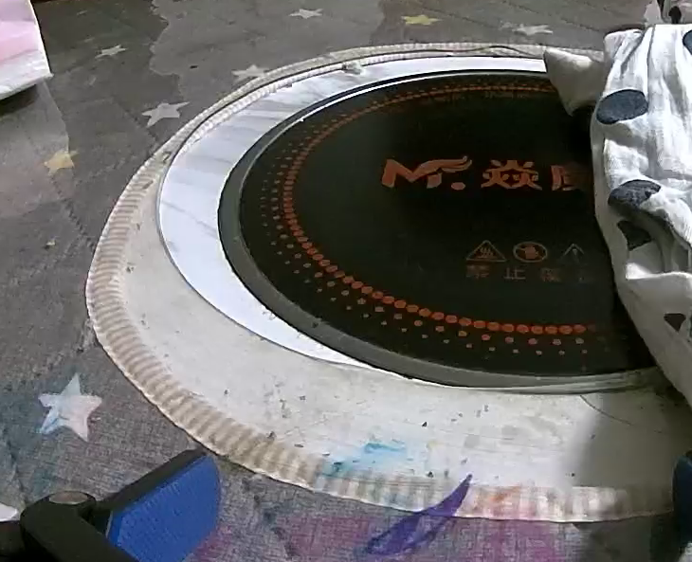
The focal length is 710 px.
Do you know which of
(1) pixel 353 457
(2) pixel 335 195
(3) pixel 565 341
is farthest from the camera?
(2) pixel 335 195

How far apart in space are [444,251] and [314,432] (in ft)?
0.290

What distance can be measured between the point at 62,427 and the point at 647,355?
6.69 inches

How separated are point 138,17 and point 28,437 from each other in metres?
0.428

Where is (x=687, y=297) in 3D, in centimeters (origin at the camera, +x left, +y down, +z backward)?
(-9.3, 0.4, -17.8)

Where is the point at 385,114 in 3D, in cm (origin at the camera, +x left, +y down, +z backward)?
(-1.8, -7.9, -33.1)

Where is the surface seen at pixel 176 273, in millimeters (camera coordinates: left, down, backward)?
(59, -3, -243)

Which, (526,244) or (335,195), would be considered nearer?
(526,244)

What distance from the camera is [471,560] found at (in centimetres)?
14.3

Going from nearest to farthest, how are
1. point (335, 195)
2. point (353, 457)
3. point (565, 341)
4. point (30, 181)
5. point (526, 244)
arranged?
1. point (353, 457)
2. point (565, 341)
3. point (526, 244)
4. point (335, 195)
5. point (30, 181)

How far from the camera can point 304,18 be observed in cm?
47.1

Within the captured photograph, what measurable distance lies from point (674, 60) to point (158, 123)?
9.88 inches

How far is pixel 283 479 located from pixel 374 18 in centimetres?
36.4

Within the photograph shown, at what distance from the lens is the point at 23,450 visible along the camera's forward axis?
0.181m

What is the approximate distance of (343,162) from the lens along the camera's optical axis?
0.978 ft

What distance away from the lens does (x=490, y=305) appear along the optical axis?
0.216m

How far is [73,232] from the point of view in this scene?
273 millimetres

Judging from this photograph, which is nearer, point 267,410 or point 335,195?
point 267,410

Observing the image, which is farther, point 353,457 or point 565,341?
point 565,341

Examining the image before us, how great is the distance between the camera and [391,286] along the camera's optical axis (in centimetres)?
22.9

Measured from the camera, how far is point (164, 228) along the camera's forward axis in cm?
26.7

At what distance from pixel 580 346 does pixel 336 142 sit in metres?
0.156

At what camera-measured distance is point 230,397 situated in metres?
0.193
